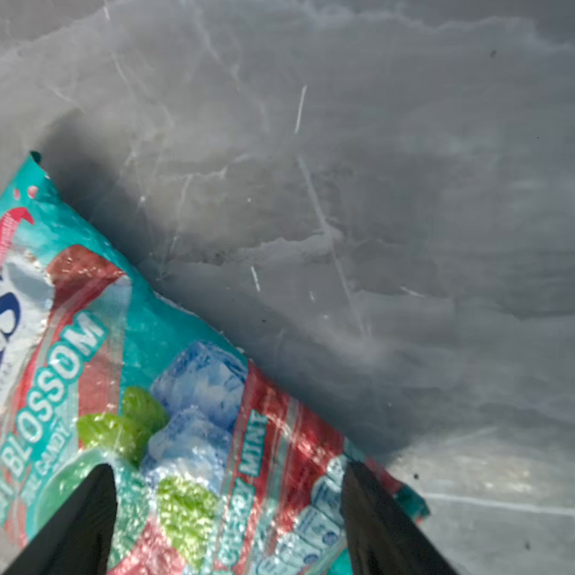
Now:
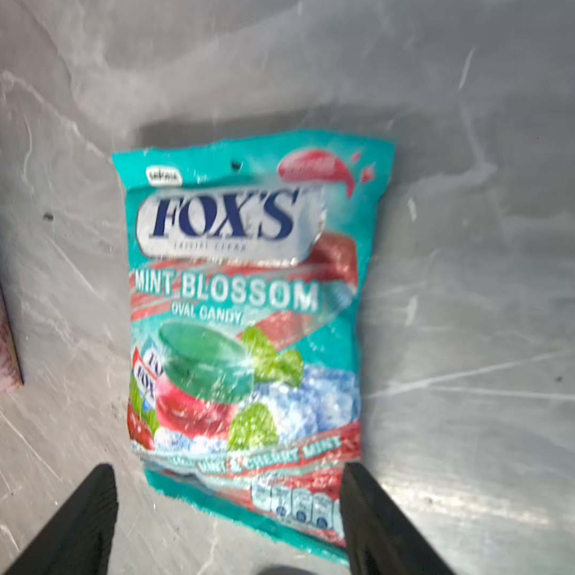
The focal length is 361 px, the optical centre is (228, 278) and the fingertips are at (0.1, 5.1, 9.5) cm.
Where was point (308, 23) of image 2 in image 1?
[119, 36]
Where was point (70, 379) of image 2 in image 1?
out of view
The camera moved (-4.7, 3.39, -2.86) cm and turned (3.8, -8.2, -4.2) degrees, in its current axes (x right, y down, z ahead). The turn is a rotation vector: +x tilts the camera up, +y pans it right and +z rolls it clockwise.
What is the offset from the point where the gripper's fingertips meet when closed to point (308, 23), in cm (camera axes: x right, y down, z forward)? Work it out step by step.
Same point in image 1: (119, 36)
Lens distortion: small
Without the rotation = (119, 36) rotated by (-3.8, 8.2, 4.2) degrees = (192, 70)
Parallax in x = 192 - 308 = -116 px
Pixels from centre = 192 - 228 = -36 px
Depth = (focal length * move right - pixels from centre * move ahead) / parallax = (361 * (-4.7) - (-36) * (-2.86)) / (-116) = (-1696.7 - 102.96) / (-116) = -1799.66 / (-116) = 15.5 cm
Right of the camera ~ 3.5 cm
Down from the camera ~ -10.2 cm
Offset = (right, down, depth) - fingertips = (3.5, -10.2, 15.5) - (0.1, 5.1, 9.5) = (3.4, -15.3, 6.0) cm
Between the fingers? no
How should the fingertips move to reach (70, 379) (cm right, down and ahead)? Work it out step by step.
Same point in image 1: out of view, so can't triangulate
Depth ~ 25.7 cm
Right of the camera ~ -11.2 cm
Down from the camera ~ 6.7 cm
Offset = (right, down, depth) - fingertips = (-11.2, 6.7, 25.7) - (0.1, 5.1, 9.5) = (-11.3, 1.6, 16.2) cm
Between the fingers? no
